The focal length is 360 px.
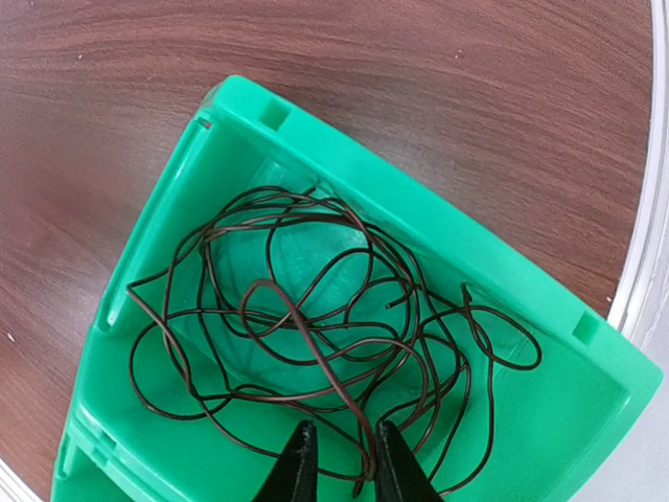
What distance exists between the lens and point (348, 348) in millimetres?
143

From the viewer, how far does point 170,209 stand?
0.121 m

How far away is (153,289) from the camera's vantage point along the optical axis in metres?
0.133

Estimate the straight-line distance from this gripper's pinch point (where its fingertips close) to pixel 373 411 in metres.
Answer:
0.064

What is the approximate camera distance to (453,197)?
0.148 metres

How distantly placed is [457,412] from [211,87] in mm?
200

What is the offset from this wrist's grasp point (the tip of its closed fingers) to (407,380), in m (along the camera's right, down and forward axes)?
(0.028, 0.004, 0.056)

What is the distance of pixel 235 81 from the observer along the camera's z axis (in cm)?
7.9

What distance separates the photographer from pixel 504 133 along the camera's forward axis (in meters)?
0.144

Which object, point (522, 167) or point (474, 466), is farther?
point (522, 167)

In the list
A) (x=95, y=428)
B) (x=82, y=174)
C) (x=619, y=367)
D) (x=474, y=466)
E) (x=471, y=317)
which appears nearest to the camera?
(x=619, y=367)

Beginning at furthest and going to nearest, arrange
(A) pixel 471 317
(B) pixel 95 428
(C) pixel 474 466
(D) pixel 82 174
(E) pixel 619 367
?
1. (D) pixel 82 174
2. (A) pixel 471 317
3. (C) pixel 474 466
4. (B) pixel 95 428
5. (E) pixel 619 367

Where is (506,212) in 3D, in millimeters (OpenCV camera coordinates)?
(74, -16, 145)

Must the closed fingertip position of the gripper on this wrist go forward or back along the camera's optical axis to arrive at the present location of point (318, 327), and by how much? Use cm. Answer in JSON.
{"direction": "forward", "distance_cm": 5.8}

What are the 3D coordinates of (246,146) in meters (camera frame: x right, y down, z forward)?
(-0.039, -0.042, 0.139)

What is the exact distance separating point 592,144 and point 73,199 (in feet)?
0.959

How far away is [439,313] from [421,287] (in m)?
0.013

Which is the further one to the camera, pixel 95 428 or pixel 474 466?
pixel 474 466

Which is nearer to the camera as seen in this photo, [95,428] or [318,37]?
[95,428]

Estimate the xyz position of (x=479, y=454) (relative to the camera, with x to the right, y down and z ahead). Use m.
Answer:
(0.053, 0.077, 0.111)

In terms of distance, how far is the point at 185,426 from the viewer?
111 millimetres

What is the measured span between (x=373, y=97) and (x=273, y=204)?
0.218 feet

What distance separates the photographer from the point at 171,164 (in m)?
0.121

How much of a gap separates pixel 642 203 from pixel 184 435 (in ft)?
0.753

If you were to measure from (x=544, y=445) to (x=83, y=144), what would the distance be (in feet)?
0.891

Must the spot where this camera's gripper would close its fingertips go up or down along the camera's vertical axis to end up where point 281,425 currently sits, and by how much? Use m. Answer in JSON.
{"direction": "down", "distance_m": 0.024}

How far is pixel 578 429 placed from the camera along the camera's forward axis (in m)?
0.075
